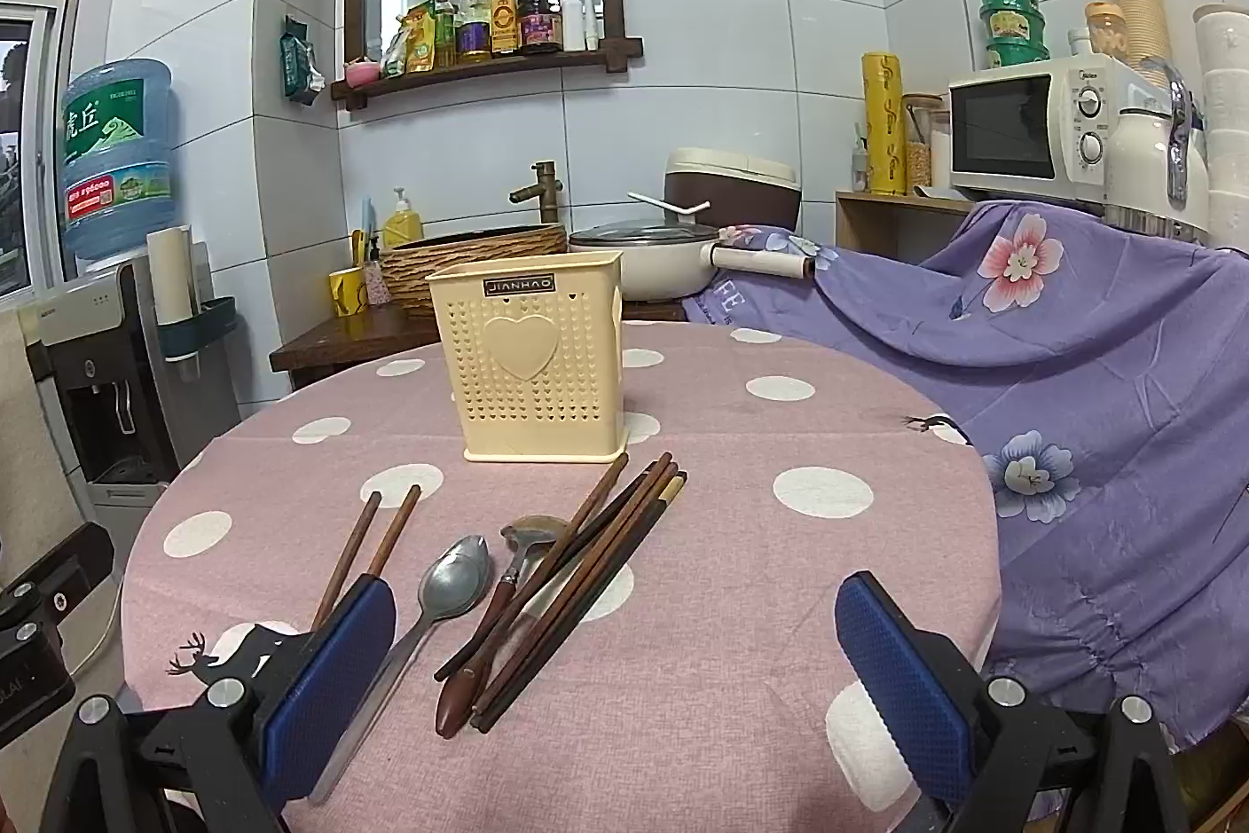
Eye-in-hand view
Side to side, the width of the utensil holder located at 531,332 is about 13.6 centimetres.
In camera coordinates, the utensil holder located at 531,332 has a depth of 39.2 centimetres.
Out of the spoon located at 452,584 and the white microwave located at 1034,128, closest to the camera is the spoon.
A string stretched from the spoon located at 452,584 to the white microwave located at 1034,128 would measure 105.5 centimetres.
